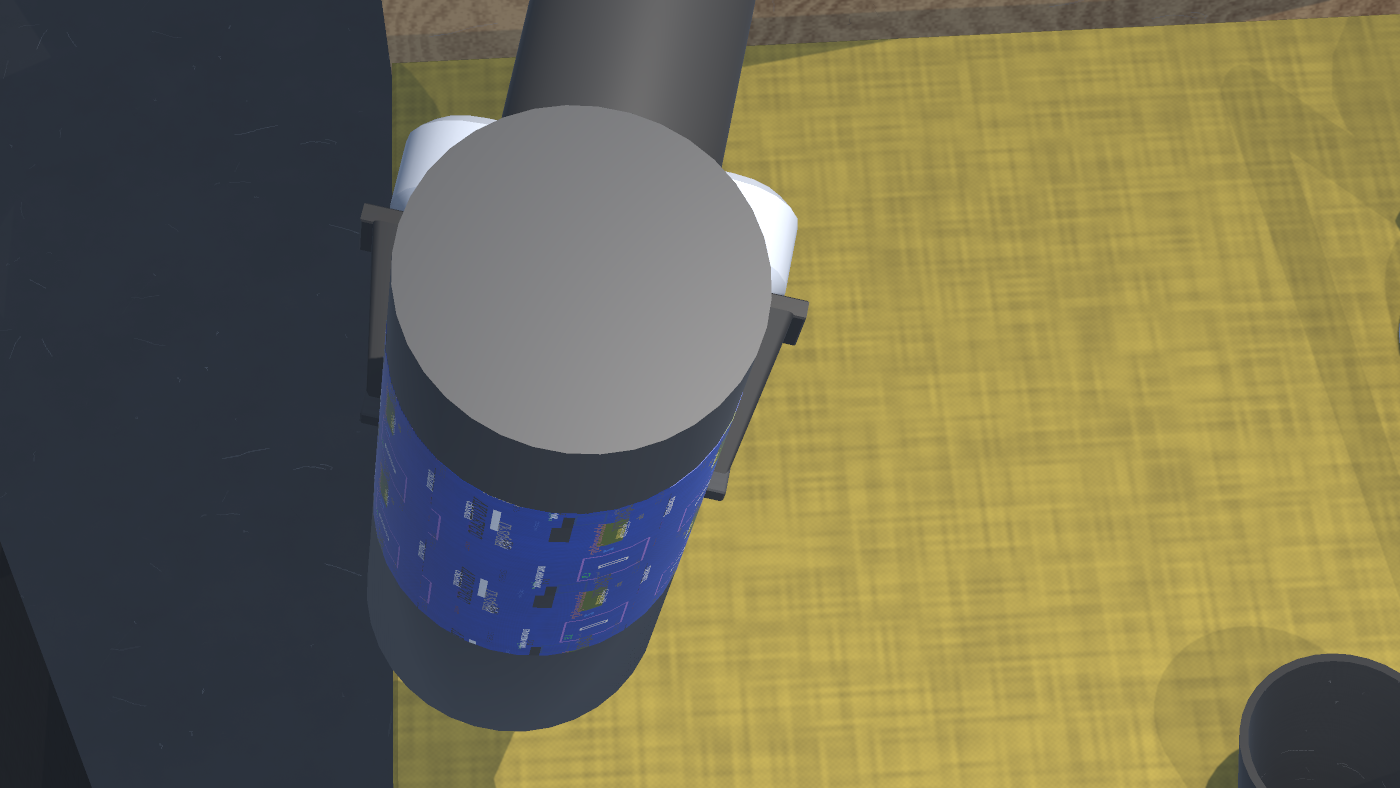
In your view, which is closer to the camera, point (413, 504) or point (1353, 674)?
point (413, 504)

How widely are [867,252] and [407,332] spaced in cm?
56.1

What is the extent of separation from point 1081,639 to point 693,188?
461 millimetres

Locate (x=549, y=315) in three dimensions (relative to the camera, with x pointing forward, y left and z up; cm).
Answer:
(68.0, 3.4, 1.8)

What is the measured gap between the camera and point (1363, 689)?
102.1cm

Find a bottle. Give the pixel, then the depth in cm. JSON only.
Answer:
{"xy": [553, 405], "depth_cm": 67.2}

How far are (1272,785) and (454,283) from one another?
49.0 centimetres

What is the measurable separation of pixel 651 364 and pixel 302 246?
1.497 metres

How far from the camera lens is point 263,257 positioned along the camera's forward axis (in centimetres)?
214.2

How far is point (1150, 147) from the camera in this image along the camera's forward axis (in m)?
1.248

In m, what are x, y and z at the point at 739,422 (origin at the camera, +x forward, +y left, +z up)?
(0.838, -0.011, -0.008)

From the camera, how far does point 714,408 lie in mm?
677

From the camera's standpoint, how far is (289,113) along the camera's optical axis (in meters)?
2.219

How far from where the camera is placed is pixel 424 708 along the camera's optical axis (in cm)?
109.7

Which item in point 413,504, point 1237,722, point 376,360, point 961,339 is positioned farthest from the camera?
point 961,339

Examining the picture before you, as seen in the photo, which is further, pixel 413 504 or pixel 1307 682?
pixel 1307 682

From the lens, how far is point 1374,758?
1040mm

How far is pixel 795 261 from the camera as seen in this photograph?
1.214m
